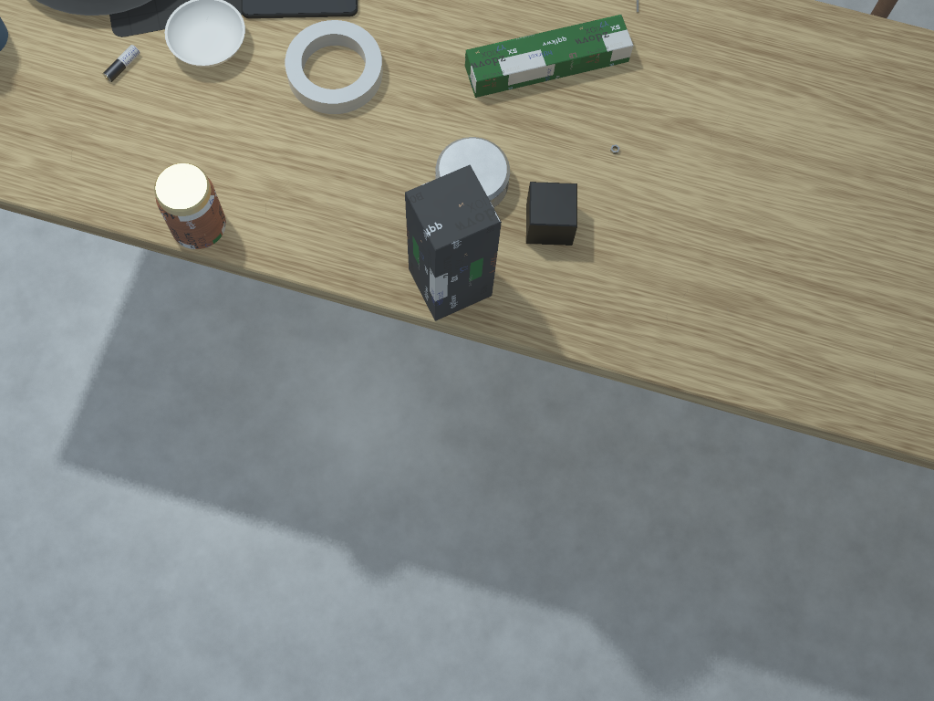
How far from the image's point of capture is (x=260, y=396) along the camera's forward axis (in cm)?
189.0

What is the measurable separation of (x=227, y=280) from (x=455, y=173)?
912mm

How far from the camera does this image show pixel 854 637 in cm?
179.0

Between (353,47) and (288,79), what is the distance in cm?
9.2

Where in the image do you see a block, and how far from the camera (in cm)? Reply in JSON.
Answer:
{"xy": [551, 213], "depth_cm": 127.9}

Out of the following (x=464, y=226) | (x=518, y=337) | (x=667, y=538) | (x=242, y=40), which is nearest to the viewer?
(x=464, y=226)

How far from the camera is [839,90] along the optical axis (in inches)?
55.18

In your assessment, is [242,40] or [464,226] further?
[242,40]

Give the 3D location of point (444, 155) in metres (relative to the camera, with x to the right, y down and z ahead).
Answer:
(-0.025, -0.222, 1.319)

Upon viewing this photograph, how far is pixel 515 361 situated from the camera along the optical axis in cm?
192.2

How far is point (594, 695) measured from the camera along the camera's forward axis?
5.746 ft

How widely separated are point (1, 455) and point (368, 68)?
0.935 m

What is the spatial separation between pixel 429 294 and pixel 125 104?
1.464ft

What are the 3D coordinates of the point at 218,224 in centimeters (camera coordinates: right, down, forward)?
(-27.6, -14.0, 128.5)

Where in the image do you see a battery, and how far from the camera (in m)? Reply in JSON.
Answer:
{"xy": [121, 63], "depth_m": 1.372}

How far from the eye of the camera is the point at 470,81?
1388mm

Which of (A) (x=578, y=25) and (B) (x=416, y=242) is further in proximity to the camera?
(A) (x=578, y=25)

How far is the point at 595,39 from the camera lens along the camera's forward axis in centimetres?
137.3

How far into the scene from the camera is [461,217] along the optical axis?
3.670 ft
